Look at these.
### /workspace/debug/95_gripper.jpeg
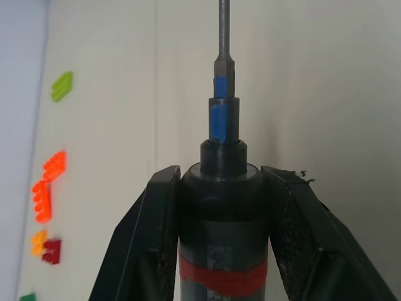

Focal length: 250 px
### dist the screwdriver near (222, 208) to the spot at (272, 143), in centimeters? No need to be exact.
roughly 7 cm

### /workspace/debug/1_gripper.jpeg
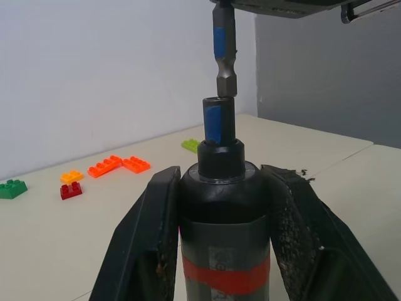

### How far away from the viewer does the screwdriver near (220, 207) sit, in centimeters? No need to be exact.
Its depth is about 8 cm.

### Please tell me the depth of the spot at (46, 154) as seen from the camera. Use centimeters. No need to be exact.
It's 54 cm away.

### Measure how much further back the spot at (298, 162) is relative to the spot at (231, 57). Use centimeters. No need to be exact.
The spot at (298, 162) is 35 cm farther back.

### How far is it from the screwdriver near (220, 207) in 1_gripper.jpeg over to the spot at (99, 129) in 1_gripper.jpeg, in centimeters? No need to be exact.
Just about 57 cm.

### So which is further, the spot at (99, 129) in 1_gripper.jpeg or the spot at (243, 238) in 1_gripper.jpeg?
That would be the spot at (99, 129) in 1_gripper.jpeg.

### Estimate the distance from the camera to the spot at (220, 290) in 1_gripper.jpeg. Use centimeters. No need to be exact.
I'd estimate 8 cm.

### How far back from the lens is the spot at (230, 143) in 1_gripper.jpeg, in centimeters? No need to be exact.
The spot at (230, 143) in 1_gripper.jpeg sits about 8 cm away.

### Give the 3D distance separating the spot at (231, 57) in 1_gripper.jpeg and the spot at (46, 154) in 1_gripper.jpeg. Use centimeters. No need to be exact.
About 58 cm, straight-line.

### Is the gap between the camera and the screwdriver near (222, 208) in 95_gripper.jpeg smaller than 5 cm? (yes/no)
no

